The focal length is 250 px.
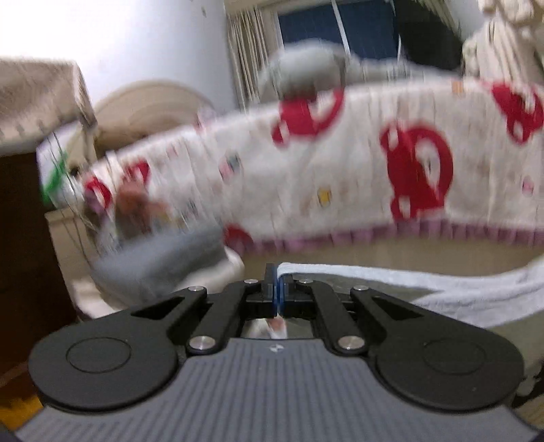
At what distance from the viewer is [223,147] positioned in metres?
0.736

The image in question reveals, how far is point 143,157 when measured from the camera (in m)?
0.875

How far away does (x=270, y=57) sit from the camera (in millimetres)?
2360

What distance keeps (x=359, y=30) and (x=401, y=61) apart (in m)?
0.561

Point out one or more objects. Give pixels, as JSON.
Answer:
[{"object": "dark cabinet", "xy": [27, 255]}, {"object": "pale grey T-shirt", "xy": [442, 289]}]

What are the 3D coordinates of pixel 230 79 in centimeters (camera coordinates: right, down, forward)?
(-45.7, -136.3, 238.7)

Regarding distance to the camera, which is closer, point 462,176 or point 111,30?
point 462,176

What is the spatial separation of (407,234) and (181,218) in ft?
2.170

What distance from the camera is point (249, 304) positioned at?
0.094 m

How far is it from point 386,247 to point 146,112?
144.0cm

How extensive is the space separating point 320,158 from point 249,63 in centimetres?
227.7

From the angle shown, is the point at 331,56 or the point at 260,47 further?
the point at 260,47

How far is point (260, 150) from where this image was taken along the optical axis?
2.261 feet

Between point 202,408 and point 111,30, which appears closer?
point 202,408

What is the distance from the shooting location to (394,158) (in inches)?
21.89

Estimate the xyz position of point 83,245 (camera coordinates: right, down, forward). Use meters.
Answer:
(-0.680, 0.125, 0.718)

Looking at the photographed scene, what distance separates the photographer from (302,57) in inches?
25.85

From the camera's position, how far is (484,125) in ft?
1.515
